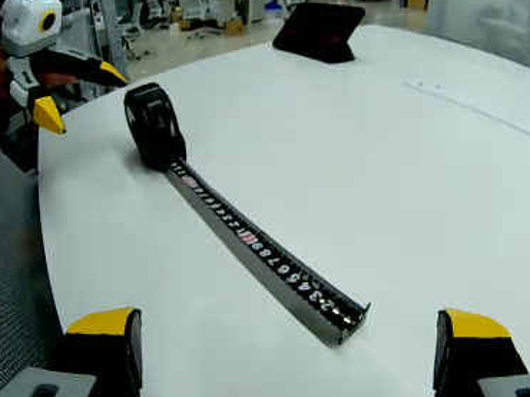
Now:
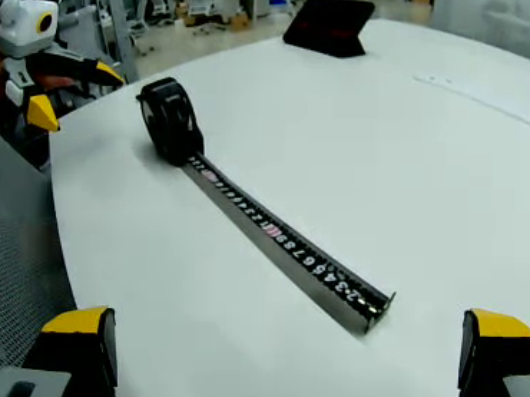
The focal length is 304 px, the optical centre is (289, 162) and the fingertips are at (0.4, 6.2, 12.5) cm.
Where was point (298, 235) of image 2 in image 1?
[274, 243]
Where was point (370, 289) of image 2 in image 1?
[345, 299]
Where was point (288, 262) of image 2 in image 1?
[263, 271]
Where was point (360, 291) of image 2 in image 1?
[334, 301]
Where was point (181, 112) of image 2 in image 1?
[162, 117]
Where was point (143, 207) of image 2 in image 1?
[126, 211]
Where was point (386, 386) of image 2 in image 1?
out of view
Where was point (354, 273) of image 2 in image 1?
[329, 282]
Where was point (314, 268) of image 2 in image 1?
[288, 277]
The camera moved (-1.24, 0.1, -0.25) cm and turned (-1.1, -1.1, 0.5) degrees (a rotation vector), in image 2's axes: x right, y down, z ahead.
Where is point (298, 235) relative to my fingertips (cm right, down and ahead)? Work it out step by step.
Match in image 1: (274, 243)
Lens distortion: too large to triangulate
Depth: about 21.7 cm
Right of the camera = (x - centre x) * depth / focal length = (298 - 289) * 21.7 / 304 = 0.6 cm
Down from the camera = (y - centre y) * depth / focal length = (235 - 162) * 21.7 / 304 = 5.2 cm
Offset = (right, down, depth) - fingertips = (0.6, 5.2, 21.7) - (0.4, 6.2, 12.5) = (0.2, -1.0, 9.2) cm
Between the fingers? no
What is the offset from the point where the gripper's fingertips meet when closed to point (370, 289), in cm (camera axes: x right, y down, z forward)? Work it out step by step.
Match in image 1: (345, 299)
Lens distortion: too large to triangulate
Depth: about 17.2 cm
Right of the camera: about 5.0 cm
Down from the camera: about 7.9 cm
Offset = (right, down, depth) - fingertips = (5.0, 7.9, 17.2) - (0.4, 6.2, 12.5) = (4.6, 1.7, 4.7) cm
Between the fingers? no
